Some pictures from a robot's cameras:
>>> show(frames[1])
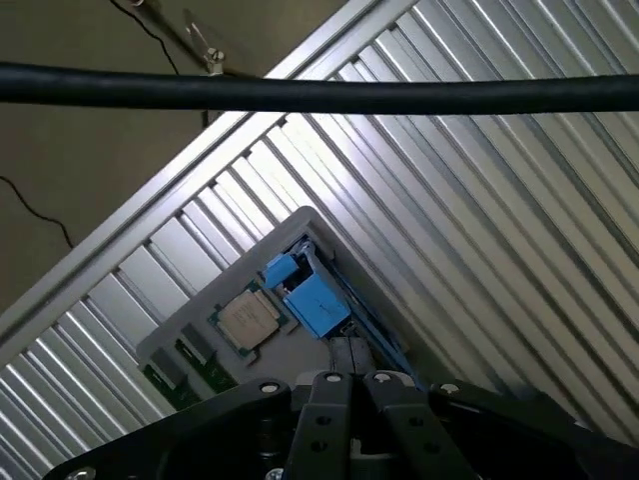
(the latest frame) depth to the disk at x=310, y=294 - 18.3 cm.
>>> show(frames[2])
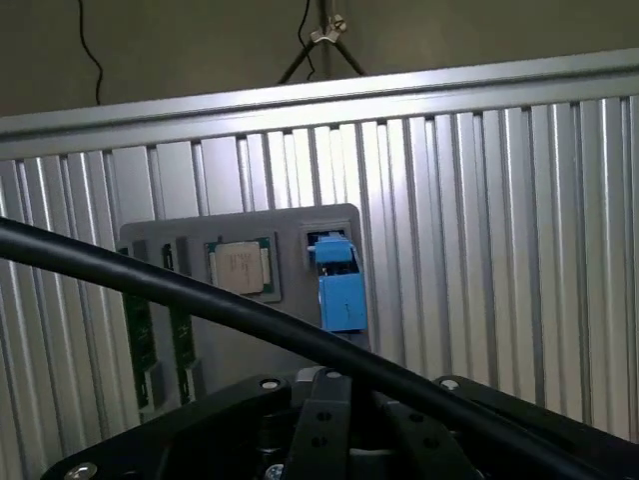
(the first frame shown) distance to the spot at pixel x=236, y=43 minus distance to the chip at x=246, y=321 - 81.0 cm.
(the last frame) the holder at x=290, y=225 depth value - 33.1 cm.
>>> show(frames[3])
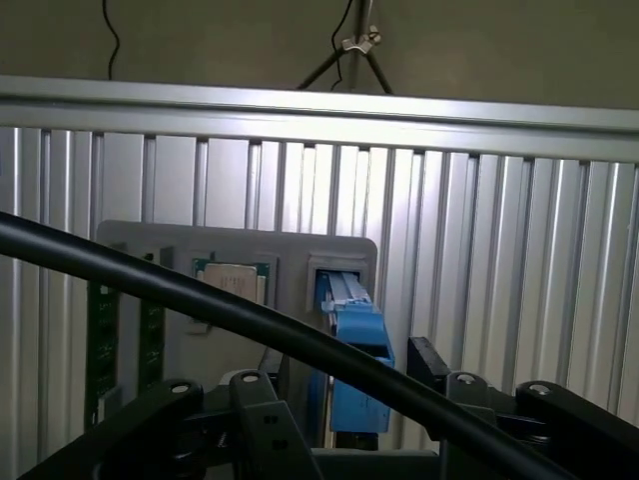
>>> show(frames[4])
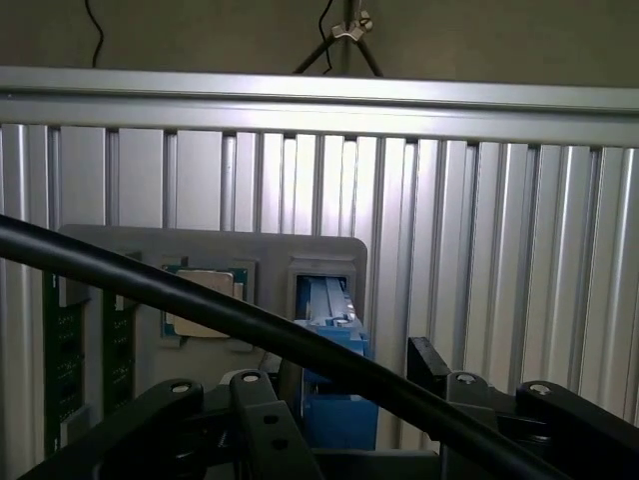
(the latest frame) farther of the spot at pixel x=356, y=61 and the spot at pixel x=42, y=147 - The spot at pixel x=356, y=61.
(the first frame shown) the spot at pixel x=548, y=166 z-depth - 33.1 cm.
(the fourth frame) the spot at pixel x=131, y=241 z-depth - 25.6 cm.
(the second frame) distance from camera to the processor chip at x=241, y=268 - 32.1 cm.
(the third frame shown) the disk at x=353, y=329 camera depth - 12.6 cm.
